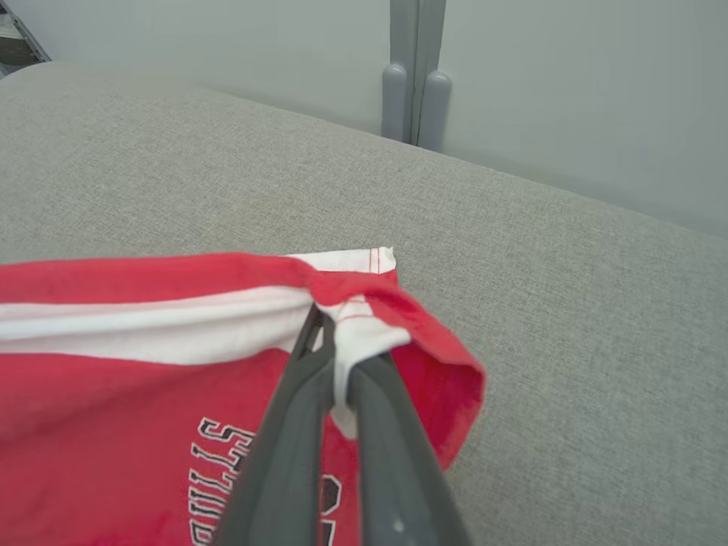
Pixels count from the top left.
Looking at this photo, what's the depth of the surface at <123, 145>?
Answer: Close to 30.7 cm.
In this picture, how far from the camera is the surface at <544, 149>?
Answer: It's about 57.8 cm away.
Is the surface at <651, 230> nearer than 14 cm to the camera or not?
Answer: No.
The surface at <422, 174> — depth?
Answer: I'd say 30.3 cm.
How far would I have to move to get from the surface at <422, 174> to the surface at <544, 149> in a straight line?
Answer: About 36.7 cm, straight-line.
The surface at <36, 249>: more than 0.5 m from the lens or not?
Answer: No.
